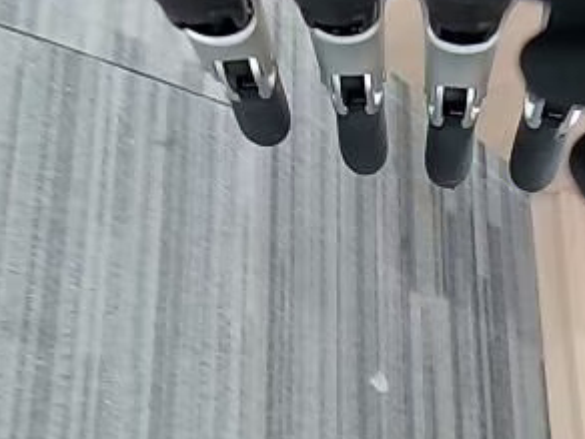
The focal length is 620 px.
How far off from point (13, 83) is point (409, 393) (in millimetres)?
584

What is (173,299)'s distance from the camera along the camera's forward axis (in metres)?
0.73

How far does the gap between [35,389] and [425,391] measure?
485mm

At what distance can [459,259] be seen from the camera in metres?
0.97

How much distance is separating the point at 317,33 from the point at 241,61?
0.02 metres

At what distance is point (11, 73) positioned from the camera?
0.74m

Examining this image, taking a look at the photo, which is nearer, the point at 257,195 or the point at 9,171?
the point at 9,171

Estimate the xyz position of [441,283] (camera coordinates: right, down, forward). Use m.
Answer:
(0.227, 0.096, 0.933)

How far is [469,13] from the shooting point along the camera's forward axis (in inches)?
4.70

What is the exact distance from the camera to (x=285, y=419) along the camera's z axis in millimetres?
737

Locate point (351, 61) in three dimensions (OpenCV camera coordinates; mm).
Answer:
(14, -35, 147)

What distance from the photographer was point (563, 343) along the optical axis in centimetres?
95.8

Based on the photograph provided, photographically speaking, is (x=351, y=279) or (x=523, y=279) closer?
(x=351, y=279)

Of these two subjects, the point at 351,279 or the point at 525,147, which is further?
the point at 351,279

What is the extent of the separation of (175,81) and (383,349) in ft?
1.40

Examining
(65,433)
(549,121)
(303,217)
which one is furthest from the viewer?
(303,217)

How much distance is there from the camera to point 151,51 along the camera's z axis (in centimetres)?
83.3

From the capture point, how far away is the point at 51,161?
28.53 inches

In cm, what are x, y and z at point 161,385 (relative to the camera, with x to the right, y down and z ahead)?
(-13.9, 18.0, 68.7)

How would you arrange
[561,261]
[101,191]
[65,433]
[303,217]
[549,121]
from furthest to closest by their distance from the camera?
[561,261]
[303,217]
[101,191]
[65,433]
[549,121]

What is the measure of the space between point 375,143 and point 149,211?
0.60 meters

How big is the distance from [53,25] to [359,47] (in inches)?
28.09

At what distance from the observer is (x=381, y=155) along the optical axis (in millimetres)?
189
